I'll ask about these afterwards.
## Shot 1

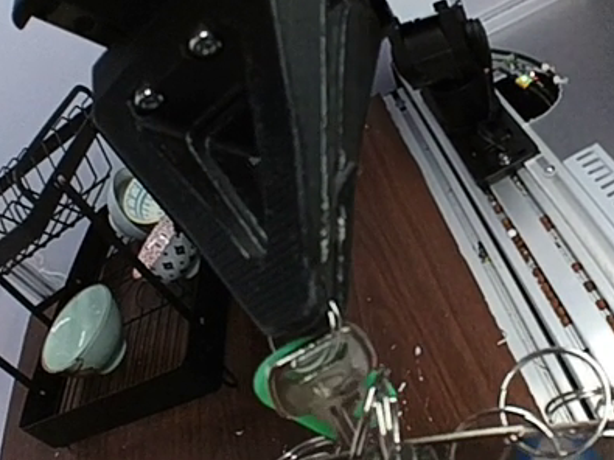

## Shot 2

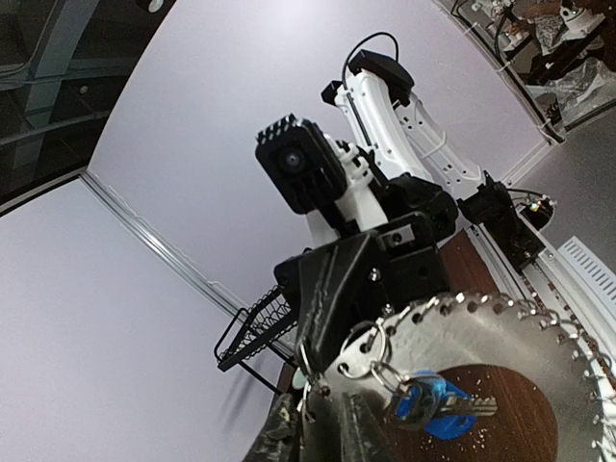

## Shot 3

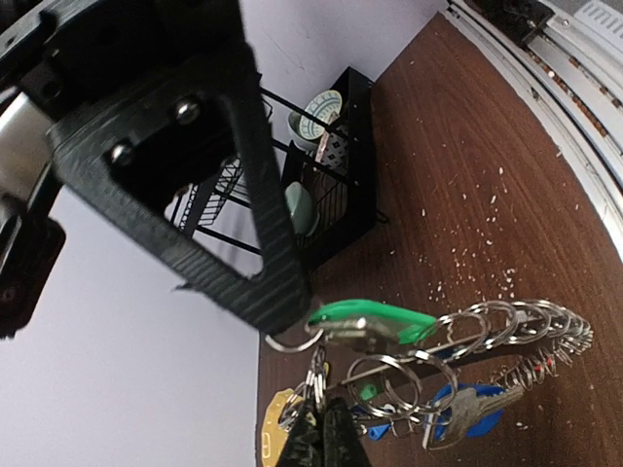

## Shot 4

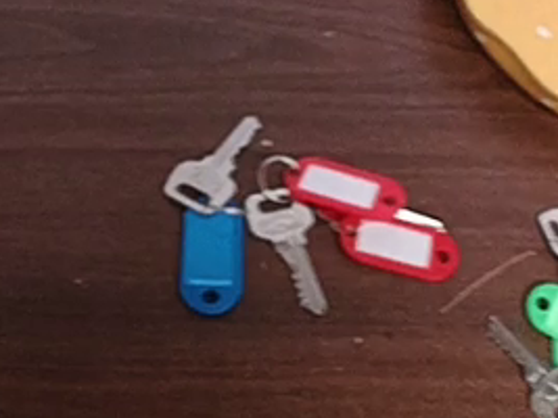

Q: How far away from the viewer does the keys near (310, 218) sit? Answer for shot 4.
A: Approximately 27.5cm
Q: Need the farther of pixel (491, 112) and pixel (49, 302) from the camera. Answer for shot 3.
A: Pixel (49, 302)
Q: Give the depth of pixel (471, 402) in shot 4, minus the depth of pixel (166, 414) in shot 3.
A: -30.5cm
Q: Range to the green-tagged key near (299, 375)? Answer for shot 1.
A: Approximately 10.2cm
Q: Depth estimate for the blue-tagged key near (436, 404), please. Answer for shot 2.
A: Approximately 10.4cm
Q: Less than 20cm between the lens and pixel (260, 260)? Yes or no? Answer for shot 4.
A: No
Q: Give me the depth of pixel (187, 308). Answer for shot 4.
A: Approximately 25.0cm
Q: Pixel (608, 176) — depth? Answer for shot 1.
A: Approximately 39.9cm
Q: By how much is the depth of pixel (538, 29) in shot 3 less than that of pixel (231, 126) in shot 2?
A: 49.3cm
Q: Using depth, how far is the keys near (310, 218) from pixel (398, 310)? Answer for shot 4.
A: Approximately 5.0cm
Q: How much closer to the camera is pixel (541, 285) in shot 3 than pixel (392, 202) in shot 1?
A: 29.8cm
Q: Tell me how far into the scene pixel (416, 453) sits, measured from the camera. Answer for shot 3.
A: Approximately 28.9cm
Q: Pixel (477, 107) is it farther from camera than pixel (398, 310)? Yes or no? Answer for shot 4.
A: Yes
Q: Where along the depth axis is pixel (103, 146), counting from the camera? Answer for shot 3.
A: Approximately 7.2cm
